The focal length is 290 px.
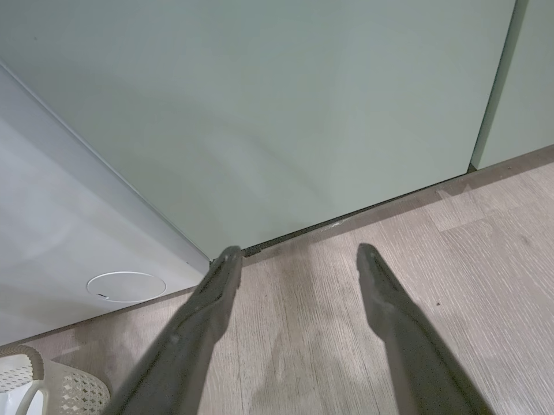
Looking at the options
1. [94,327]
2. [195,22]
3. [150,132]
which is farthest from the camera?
[94,327]

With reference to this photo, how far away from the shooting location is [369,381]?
1.168 ft

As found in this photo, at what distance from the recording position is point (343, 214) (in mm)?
421

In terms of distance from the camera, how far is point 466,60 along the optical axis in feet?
0.844

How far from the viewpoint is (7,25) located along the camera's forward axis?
18.1cm

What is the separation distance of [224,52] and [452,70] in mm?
219

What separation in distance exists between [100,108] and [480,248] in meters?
0.510

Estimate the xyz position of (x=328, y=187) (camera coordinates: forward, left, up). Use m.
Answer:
(0.365, -0.068, 0.026)

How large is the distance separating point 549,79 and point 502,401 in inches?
14.87

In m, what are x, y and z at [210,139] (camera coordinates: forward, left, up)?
(0.277, 0.063, 0.066)

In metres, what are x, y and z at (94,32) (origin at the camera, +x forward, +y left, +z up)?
(0.195, 0.125, 0.120)

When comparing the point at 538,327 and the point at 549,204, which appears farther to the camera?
the point at 549,204

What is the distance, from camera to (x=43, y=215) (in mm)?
308

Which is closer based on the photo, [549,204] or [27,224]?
[27,224]

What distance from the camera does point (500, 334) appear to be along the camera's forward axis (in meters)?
0.338

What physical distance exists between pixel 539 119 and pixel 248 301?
500mm

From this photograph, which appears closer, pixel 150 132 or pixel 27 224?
pixel 150 132

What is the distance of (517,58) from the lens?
26.4 cm

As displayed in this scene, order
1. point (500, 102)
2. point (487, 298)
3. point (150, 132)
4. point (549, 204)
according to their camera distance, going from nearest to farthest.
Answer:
point (150, 132) < point (500, 102) < point (487, 298) < point (549, 204)

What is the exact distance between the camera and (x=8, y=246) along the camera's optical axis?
0.338m

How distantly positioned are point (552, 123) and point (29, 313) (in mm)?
853

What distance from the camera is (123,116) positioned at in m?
0.245

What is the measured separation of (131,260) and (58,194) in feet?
0.468
